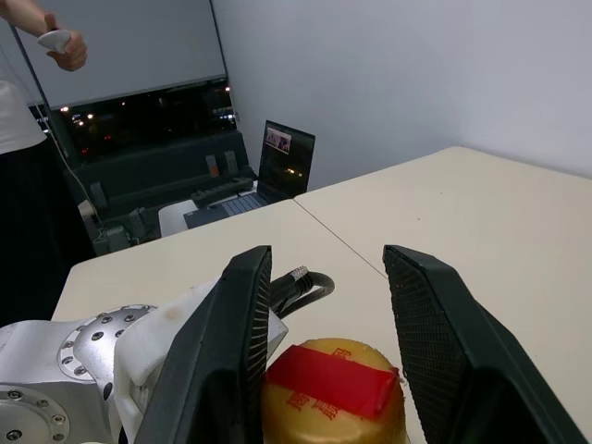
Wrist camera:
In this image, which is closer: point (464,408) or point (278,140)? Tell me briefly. The closer one is point (464,408).
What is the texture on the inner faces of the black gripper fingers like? The inner faces have a fine, ridged texture.
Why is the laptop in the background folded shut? It isn't shut; it's open.
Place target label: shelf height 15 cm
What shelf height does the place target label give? The label gives a shelf height of 15 cm.
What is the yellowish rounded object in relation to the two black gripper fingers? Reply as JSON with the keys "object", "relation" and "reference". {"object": "yellowish rounded object", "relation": "between", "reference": "two black gripper fingers"}
